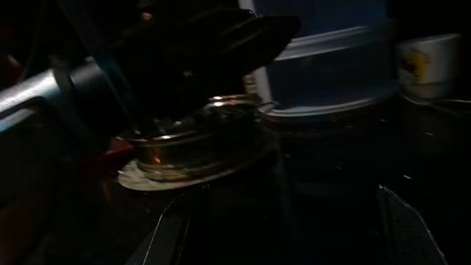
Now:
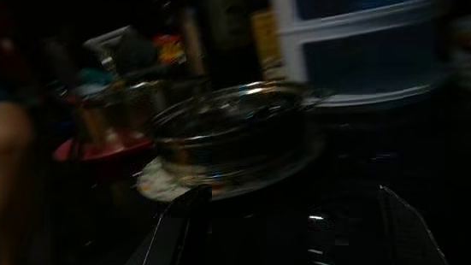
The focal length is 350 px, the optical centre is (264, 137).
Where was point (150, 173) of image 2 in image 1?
[128, 170]
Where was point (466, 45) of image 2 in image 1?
[406, 65]
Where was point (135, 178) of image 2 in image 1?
[117, 174]
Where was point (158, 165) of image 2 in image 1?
[135, 165]
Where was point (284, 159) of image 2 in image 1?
[237, 157]
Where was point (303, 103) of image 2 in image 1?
[256, 111]
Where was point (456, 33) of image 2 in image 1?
[398, 54]
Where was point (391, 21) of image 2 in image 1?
[337, 44]
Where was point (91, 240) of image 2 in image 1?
[75, 220]
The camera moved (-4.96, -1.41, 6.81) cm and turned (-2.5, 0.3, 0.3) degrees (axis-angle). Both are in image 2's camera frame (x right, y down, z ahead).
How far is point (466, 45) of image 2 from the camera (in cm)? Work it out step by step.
In image 1: (406, 65)
Lens distortion: small
Without the rotation = (406, 65) rotated by (2.5, -0.3, -0.3) degrees = (405, 48)
Parallax in x = 405 - 466 = -61 px
Pixels from centre = 405 - 264 = 141 px
Depth = (focal length × move right - pixels from centre × move ahead) / parallax = (350 × (-4.96) - 141 × 6.81) / (-61) = (-1736 - 960.21) / (-61) = -2696.21 / (-61) = 44.2 cm
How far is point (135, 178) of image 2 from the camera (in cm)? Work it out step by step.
In image 1: (117, 174)
Lens distortion: small
Without the rotation = (117, 174) rotated by (2.5, -0.3, -0.3) degrees = (116, 159)
Parallax in x = 116 - 135 = -19 px
Pixels from centre = 116 - 264 = -148 px
Depth = (focal length × move right - pixels from centre × move ahead) / parallax = (350 × (-4.96) - (-148) × 6.81) / (-19) = (-1736 - (-1007.88)) / (-19) = -728.12 / (-19) = 38.3 cm
